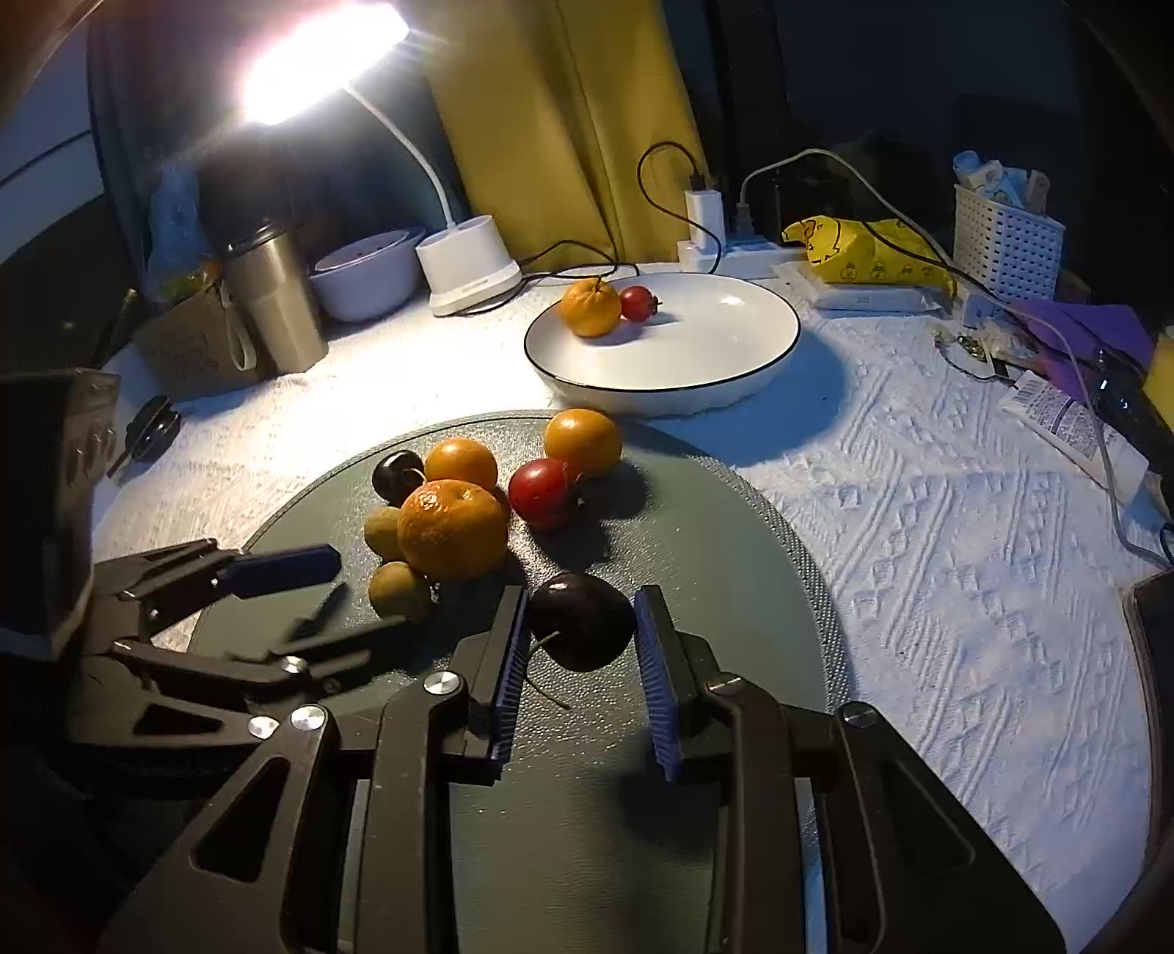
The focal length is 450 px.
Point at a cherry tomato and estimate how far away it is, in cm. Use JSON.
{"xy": [540, 485], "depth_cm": 18.2}
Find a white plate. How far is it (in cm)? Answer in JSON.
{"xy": [719, 336], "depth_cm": 29.2}
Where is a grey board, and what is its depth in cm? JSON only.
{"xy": [585, 853], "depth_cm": 10.1}
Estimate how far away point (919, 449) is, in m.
0.190
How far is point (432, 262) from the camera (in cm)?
42.9
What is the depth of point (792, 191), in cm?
32.6
